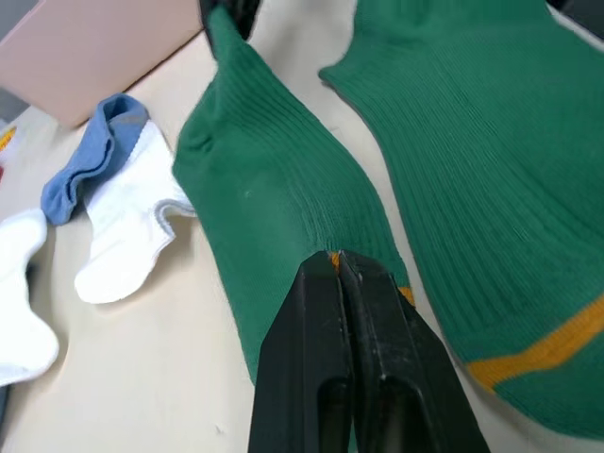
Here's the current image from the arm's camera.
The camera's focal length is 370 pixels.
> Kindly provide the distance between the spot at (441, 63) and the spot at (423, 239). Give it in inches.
3.2 inches.
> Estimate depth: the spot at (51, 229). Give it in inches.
11.9 inches.
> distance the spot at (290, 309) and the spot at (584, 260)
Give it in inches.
3.1 inches.
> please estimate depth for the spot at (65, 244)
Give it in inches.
10.8 inches.
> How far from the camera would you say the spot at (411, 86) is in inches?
6.1 inches.
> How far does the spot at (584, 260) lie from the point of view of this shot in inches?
3.7 inches.
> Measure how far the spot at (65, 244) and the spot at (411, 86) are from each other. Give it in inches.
10.3 inches.
